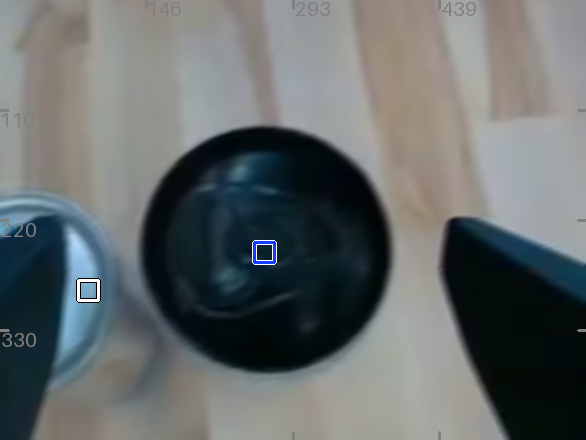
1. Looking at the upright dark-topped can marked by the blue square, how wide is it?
approximately 54 millimeters
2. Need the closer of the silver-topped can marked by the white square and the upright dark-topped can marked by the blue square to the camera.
the upright dark-topped can
